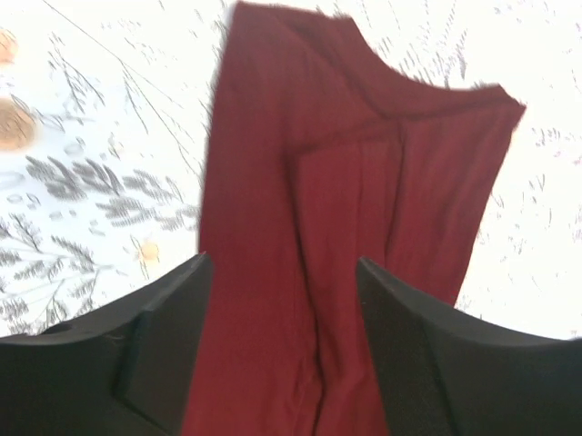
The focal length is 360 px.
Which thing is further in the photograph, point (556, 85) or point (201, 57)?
point (556, 85)

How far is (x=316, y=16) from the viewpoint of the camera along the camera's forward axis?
9.11 inches

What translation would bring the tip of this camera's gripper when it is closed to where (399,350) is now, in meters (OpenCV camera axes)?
(0.031, 0.015, -0.057)

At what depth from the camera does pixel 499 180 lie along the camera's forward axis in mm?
329

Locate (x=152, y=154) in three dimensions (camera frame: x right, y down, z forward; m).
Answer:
(-0.081, -0.041, 0.218)

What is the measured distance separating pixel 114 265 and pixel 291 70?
0.553ft

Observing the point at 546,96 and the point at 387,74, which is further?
the point at 546,96

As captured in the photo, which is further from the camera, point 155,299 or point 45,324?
point 45,324

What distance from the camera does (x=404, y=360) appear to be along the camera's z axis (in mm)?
89

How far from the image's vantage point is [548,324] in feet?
1.352

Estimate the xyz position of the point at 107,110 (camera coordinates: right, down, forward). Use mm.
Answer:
(-102, -64, 204)

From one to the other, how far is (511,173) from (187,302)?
335 millimetres

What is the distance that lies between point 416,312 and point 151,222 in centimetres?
18.4

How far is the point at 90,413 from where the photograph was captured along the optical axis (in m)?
0.065

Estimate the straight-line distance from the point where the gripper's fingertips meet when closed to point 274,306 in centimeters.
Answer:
12.5

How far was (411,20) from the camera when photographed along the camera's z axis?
0.851ft

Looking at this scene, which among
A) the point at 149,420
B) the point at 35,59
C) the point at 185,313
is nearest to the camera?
the point at 149,420

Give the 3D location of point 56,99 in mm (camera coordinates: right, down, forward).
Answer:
(-125, -67, 194)

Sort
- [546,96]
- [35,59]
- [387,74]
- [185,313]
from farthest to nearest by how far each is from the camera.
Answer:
[546,96] → [387,74] → [35,59] → [185,313]

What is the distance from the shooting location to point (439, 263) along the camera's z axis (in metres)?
0.312

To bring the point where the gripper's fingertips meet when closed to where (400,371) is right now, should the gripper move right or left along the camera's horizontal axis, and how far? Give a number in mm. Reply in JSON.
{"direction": "right", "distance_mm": 31}

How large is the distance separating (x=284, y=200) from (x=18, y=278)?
0.554 feet

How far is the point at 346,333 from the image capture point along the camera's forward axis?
29.1 centimetres

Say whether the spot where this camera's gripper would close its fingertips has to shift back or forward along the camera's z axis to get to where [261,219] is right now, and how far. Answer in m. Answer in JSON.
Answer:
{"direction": "forward", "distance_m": 0.098}

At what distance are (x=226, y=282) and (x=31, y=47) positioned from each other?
0.176 metres

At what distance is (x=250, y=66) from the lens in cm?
22.4

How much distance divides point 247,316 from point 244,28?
0.635 ft
